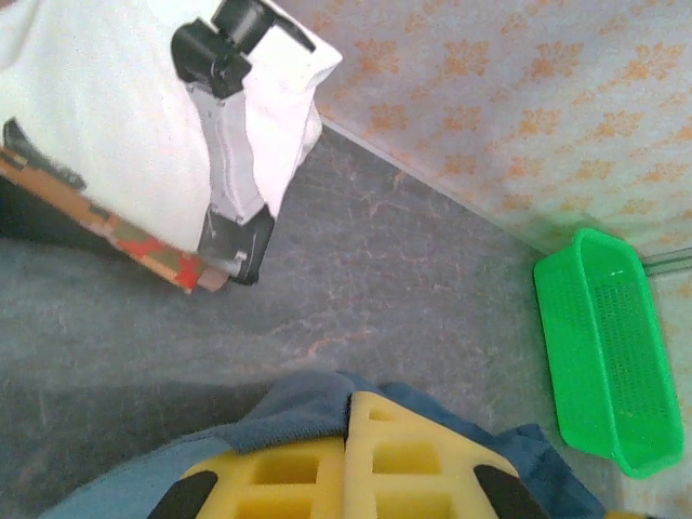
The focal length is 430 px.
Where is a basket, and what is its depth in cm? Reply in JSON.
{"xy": [616, 321], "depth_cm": 80.1}
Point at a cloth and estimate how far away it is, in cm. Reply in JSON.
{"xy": [92, 89], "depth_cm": 24.7}
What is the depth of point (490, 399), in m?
0.590
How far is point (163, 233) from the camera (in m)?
0.285
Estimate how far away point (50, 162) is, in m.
0.237
